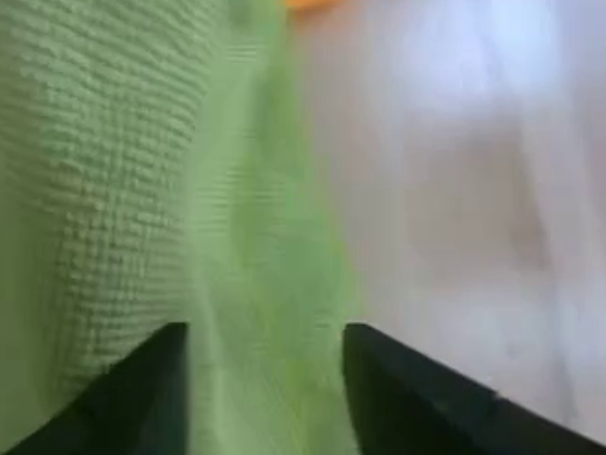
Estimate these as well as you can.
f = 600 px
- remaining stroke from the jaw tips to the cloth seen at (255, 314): 3 centimeters.
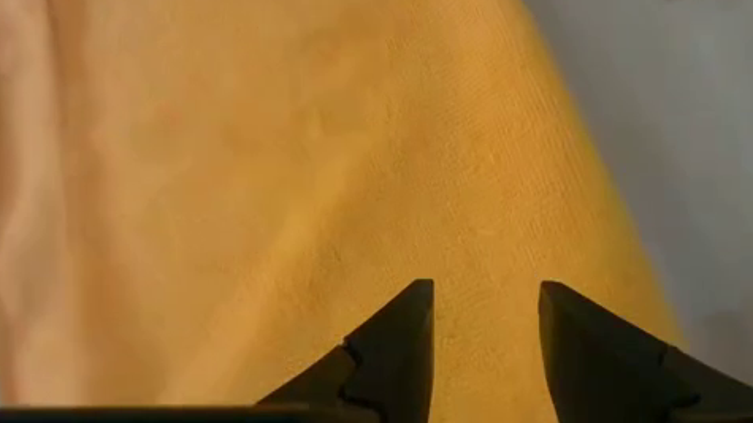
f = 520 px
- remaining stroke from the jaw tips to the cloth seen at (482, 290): 3 centimeters.
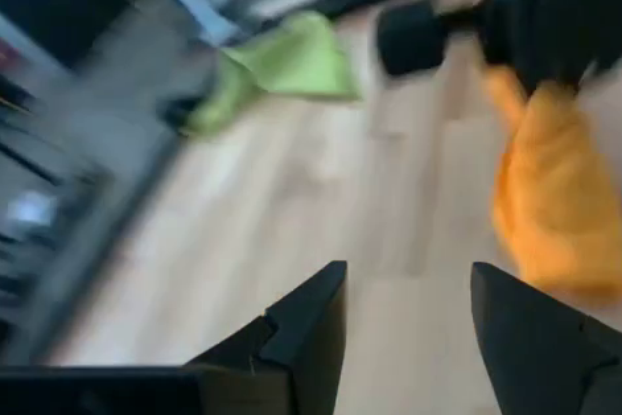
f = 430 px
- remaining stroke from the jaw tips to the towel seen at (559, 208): 12 centimeters.
